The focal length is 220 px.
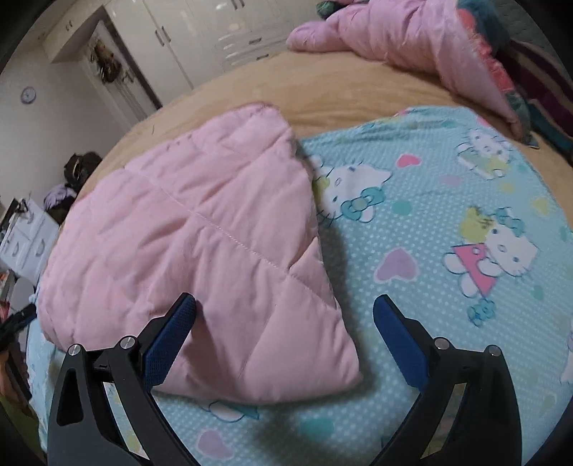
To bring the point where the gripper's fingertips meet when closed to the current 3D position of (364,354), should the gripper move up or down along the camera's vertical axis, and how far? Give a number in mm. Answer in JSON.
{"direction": "down", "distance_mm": 43}

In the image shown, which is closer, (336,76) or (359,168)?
(359,168)

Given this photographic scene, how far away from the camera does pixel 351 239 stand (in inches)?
7.12

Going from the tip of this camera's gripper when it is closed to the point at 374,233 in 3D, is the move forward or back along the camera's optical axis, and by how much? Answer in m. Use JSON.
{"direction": "forward", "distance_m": 0.048}

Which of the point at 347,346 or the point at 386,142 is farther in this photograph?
the point at 386,142

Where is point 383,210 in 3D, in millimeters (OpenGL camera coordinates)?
(90, 23, -186)

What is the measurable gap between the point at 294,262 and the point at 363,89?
0.434 meters

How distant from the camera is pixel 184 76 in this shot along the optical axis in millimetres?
1645

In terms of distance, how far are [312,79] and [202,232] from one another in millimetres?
570

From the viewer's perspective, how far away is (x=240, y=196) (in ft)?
0.477

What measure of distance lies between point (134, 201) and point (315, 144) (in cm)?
22.6

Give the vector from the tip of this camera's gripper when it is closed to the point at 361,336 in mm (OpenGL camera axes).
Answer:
(52, -33, -5)

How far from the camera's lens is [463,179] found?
17.4 cm

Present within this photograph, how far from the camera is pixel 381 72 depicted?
0.414 m

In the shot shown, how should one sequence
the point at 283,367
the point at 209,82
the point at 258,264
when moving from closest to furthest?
1. the point at 283,367
2. the point at 258,264
3. the point at 209,82

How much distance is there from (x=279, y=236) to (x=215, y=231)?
4.0 cm

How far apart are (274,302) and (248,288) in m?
0.015

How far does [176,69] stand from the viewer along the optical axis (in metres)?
1.552

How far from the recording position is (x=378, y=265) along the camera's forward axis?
0.525ft

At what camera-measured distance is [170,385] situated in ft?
0.316

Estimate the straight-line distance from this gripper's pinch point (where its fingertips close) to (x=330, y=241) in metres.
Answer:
0.075

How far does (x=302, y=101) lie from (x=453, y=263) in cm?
40.2

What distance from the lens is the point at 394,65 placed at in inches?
16.76

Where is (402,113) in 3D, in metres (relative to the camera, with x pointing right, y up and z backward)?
(0.174, 0.182, -0.256)

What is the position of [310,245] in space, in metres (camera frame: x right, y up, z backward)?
(0.014, -0.005, -0.120)

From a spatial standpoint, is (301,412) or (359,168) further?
(359,168)

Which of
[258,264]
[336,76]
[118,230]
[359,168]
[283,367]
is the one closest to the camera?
[283,367]
